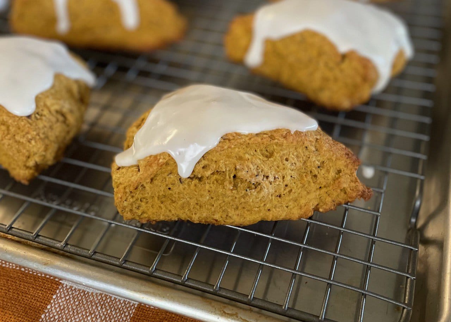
the icing drip @ (x=206, y=124) longest dimension ... 82 millimetres.
the golden brown scone crust @ (x=241, y=180) actual length ... 99 millimetres.
the icing drip @ (x=206, y=124) depth from viewpoint ... 246 millimetres.
